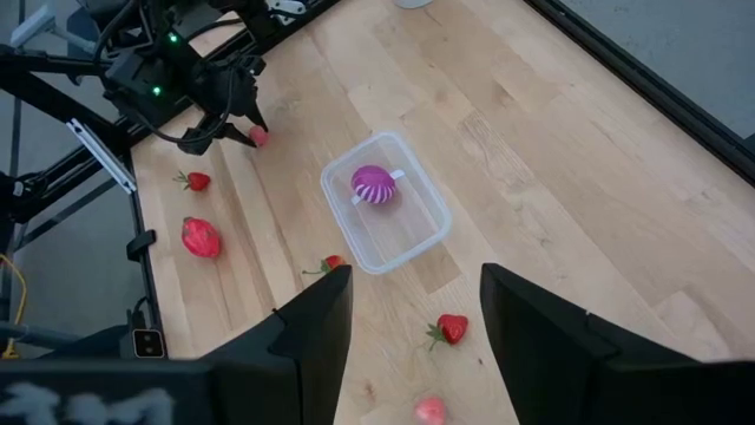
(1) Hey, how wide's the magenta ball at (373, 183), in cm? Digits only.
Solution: 5.7
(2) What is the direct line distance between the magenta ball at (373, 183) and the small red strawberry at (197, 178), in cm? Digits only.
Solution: 33.1
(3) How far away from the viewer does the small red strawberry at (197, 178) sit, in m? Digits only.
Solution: 0.632
